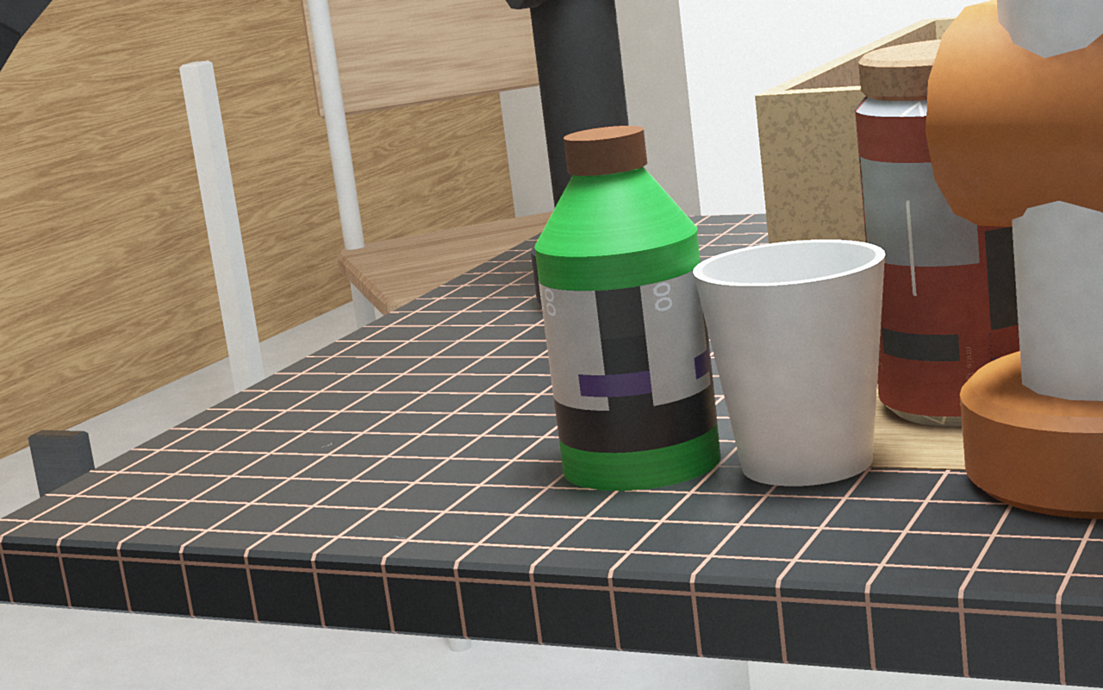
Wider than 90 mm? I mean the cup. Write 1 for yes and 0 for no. 0
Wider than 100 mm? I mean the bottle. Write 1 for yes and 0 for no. 0
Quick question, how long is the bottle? 135 mm
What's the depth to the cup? 656 mm
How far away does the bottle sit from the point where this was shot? 679 mm
